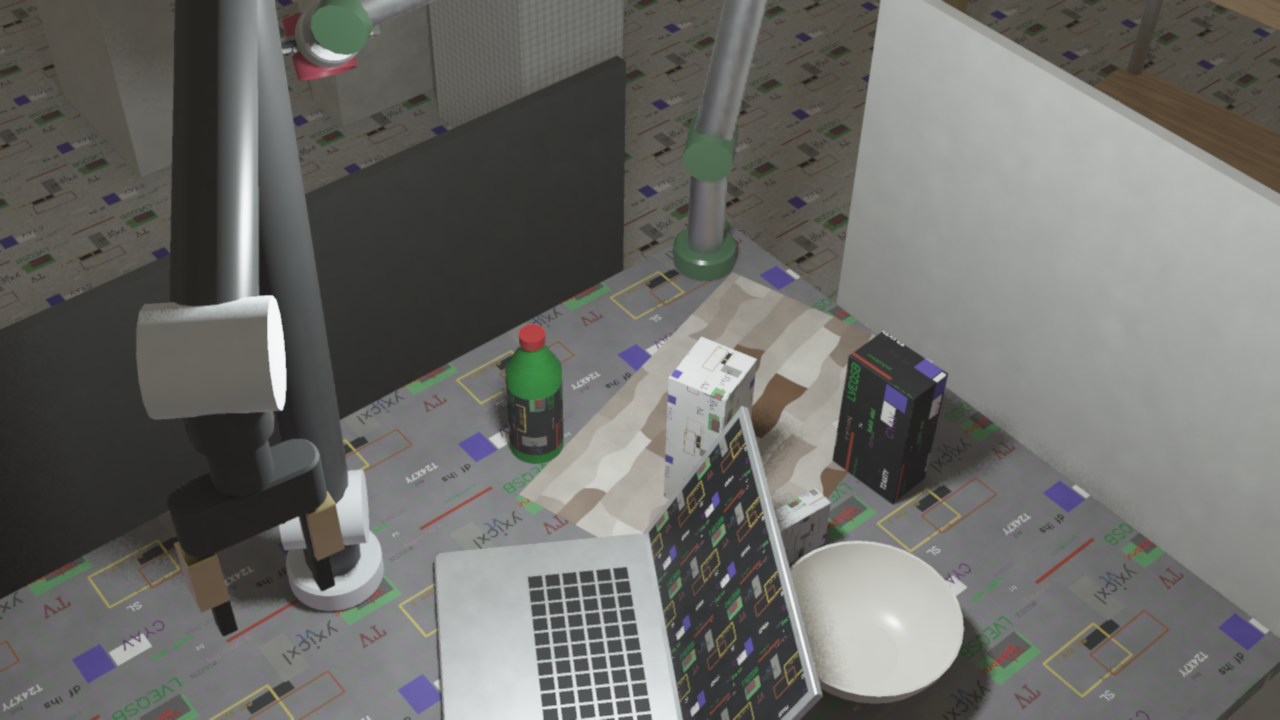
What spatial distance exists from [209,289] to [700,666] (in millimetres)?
724

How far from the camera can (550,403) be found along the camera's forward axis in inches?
69.87

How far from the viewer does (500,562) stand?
67.61 inches

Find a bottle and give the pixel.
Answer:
(534,399)

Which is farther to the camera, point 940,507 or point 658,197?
point 658,197

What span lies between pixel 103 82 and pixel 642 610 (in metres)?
2.121

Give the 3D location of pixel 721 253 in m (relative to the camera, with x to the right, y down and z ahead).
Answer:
(0.109, -0.143, 2.065)

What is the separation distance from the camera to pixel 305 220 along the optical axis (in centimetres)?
139.7

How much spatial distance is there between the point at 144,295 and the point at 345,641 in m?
0.529

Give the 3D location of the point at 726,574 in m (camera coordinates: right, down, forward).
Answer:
(0.088, 0.218, 1.564)

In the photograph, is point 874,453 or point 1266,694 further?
point 1266,694

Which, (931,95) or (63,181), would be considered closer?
(931,95)

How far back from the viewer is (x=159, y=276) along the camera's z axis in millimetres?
1878

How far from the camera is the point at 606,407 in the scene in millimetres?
1906

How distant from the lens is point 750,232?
128.14 inches

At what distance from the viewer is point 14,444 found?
6.162 feet

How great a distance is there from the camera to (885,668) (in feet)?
5.369

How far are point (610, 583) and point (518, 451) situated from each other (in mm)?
223

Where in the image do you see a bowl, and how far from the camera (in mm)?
(876,620), 1679 mm
